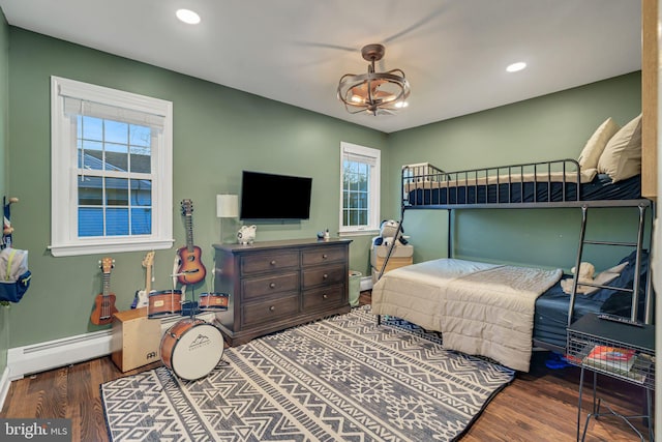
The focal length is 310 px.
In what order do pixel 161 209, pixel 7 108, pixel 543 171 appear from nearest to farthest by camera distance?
pixel 7 108
pixel 161 209
pixel 543 171

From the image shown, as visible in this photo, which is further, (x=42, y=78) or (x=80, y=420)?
(x=42, y=78)

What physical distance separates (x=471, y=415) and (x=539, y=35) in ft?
9.08

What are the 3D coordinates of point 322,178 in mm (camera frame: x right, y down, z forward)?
(-124, -598, 4348)

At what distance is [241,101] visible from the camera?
350 centimetres

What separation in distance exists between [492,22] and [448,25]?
0.31m

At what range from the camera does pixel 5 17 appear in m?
2.17

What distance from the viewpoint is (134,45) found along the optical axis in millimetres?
2543

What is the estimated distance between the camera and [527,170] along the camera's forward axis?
380cm

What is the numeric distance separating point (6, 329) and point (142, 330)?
2.89 ft

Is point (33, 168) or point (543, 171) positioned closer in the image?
point (33, 168)

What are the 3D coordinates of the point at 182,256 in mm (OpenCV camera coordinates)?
(-1473, 349, 3059)

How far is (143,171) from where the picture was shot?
2.94 m

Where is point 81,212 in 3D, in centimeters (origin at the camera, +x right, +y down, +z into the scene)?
(-212, -7, 261)

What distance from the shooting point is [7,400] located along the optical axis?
2.03 metres

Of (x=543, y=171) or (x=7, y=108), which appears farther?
(x=543, y=171)

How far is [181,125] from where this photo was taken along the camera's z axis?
307 centimetres

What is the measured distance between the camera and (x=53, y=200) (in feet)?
7.99

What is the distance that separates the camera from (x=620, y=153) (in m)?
2.09

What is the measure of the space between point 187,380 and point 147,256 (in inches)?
48.0

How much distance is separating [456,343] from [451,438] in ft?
3.36

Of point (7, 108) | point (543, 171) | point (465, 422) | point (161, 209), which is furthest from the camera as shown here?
point (543, 171)

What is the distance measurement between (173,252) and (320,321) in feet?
5.65
